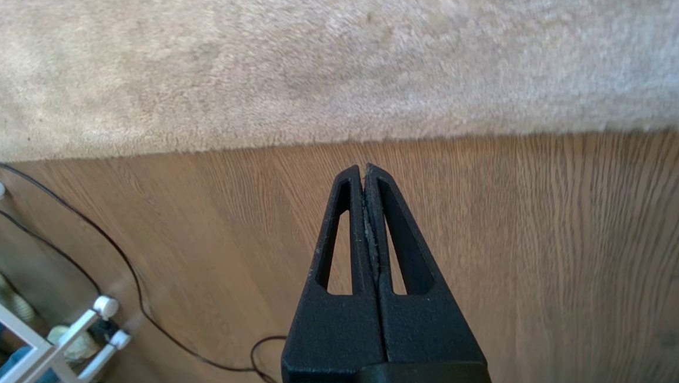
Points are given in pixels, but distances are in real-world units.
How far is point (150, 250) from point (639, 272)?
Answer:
70 cm
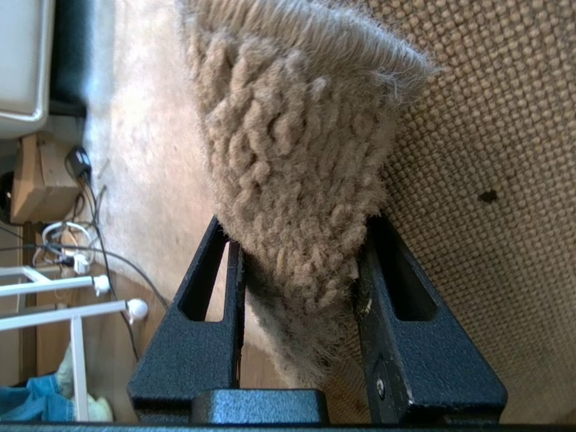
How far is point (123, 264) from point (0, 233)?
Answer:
97 cm
